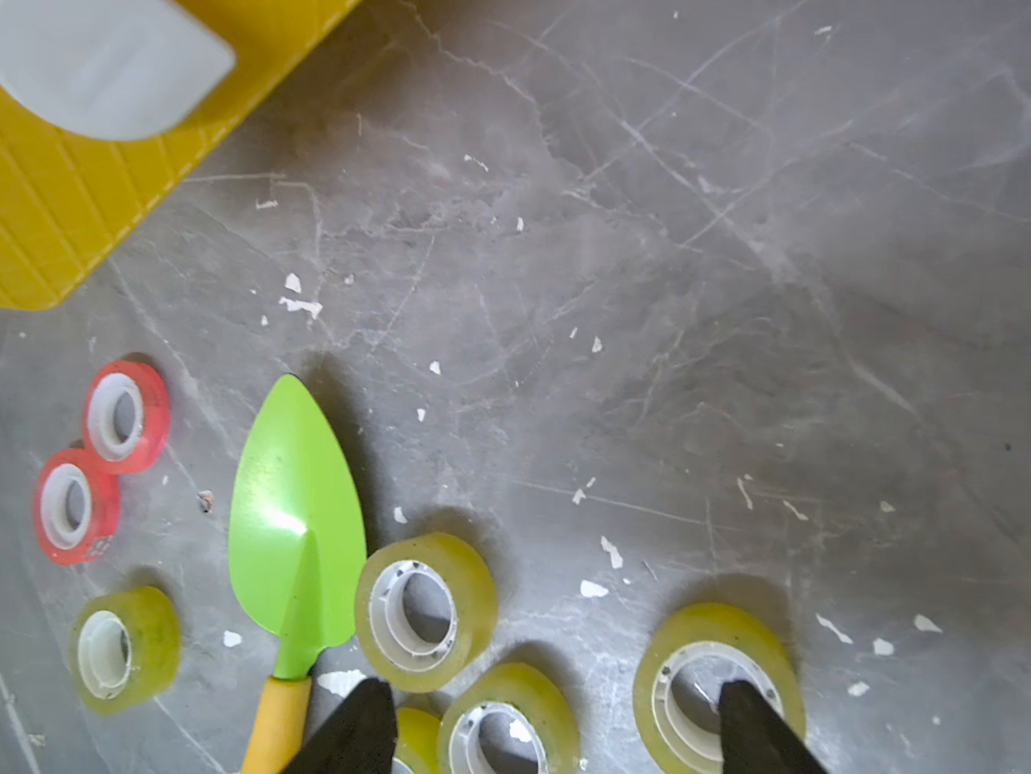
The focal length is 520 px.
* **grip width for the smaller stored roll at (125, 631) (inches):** 2.1
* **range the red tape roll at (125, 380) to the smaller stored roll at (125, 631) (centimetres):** 10.9
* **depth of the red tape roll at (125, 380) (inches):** 10.0
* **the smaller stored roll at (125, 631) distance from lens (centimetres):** 23.1
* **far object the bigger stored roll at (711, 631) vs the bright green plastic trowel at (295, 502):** bright green plastic trowel
